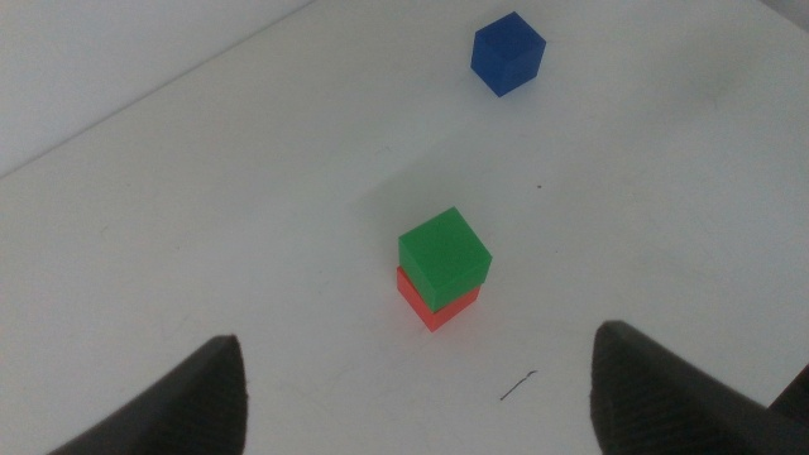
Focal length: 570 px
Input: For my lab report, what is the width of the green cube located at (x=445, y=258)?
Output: 57 mm
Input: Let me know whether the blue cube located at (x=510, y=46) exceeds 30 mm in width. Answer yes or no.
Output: yes
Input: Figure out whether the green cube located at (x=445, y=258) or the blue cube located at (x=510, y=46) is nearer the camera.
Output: the green cube
